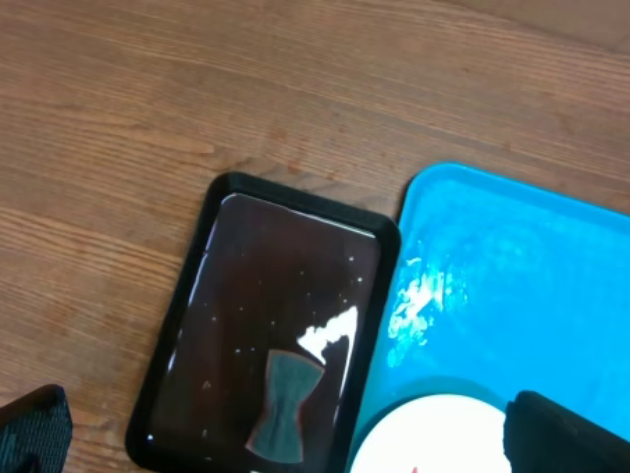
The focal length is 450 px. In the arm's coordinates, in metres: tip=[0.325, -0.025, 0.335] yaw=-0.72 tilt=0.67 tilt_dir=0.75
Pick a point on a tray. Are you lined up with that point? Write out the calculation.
Tray: at (543, 285)
Spot straight below the gripper: (257, 361)
Gap right in the image: about 0.288 m
Gap up in the image: about 0.077 m
Image right, in the arm's axes = (cos(yaw), sin(yaw)) = (cos(-0.72), sin(-0.72)) = (0.752, -0.659)
Image up, in the arm's axes = (-sin(yaw), cos(yaw)) = (0.659, 0.752)
Move = gap right * image right + gap up * image up = 0.288 * (0.752, -0.659) + 0.077 * (0.659, 0.752) = (0.267, -0.132) m
New position = tip + move = (0.325, -0.025) + (0.267, -0.132) = (0.592, -0.157) m
Distance to move = sqrt(0.267^2 + (-0.132)^2) = 0.298 m
Lined up (within 0.02 m)? 0.298 >= 0.02, so no
